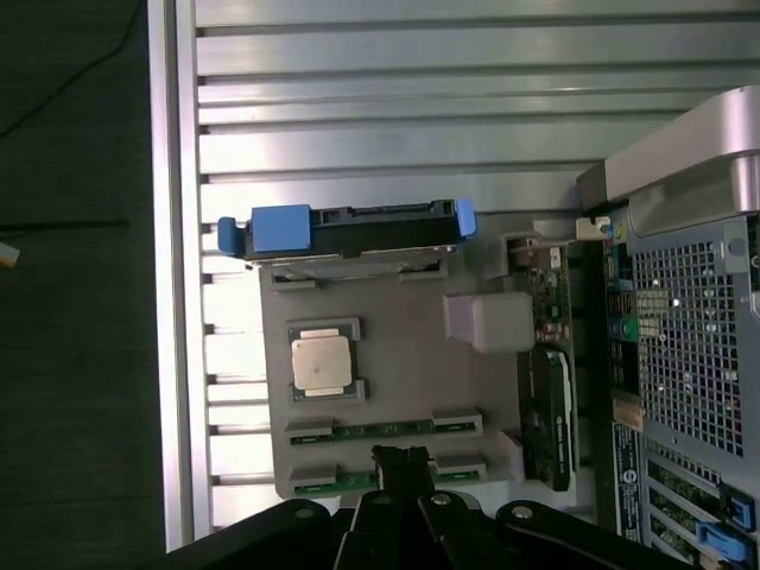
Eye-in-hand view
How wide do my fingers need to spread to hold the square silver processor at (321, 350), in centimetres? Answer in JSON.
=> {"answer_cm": 4.3}
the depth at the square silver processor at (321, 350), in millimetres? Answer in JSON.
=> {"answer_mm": 349}
